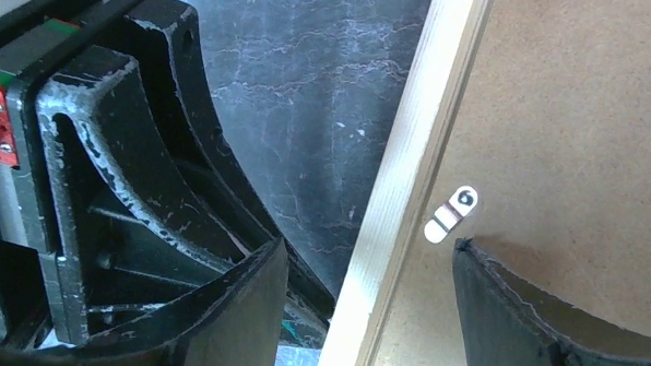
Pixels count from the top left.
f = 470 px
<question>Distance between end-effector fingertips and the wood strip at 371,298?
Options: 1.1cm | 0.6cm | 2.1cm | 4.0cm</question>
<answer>2.1cm</answer>
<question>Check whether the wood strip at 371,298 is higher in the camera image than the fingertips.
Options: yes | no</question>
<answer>no</answer>
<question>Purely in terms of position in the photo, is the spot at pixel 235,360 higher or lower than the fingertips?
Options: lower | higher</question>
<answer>lower</answer>
